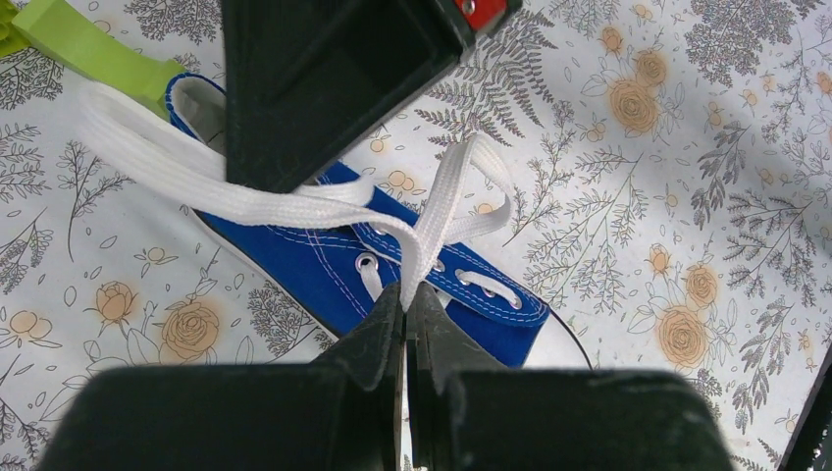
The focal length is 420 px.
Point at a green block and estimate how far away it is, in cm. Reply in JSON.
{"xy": [56, 28], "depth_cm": 21.2}
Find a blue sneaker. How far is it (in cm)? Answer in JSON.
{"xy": [334, 260], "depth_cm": 18.0}
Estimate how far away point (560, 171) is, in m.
0.291
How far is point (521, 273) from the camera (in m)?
0.269
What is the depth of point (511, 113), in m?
0.291
